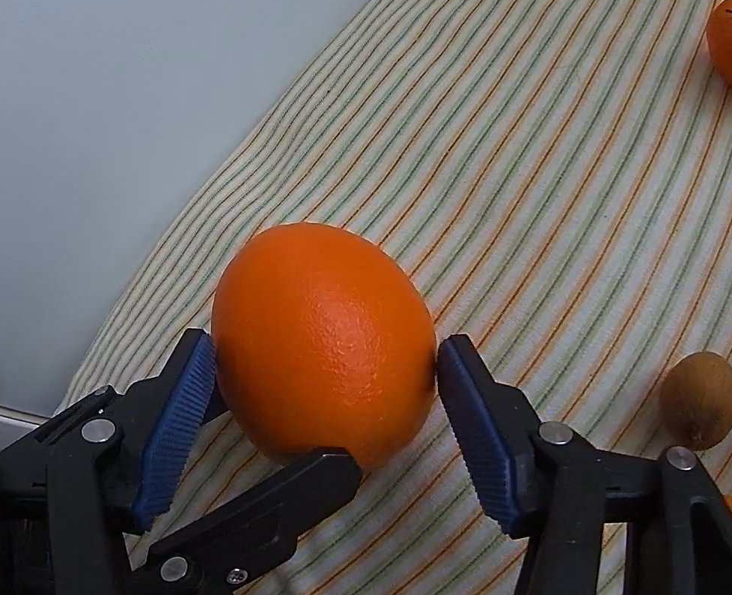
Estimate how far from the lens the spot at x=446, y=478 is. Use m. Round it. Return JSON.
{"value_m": 0.14}
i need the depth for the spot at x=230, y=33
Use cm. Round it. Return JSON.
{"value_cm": 20}
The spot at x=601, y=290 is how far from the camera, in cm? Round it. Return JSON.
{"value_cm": 14}
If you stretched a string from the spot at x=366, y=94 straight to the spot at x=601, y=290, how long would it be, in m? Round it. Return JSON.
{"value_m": 0.14}
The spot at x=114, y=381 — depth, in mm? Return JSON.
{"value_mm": 226}
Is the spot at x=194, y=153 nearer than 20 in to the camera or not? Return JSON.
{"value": true}
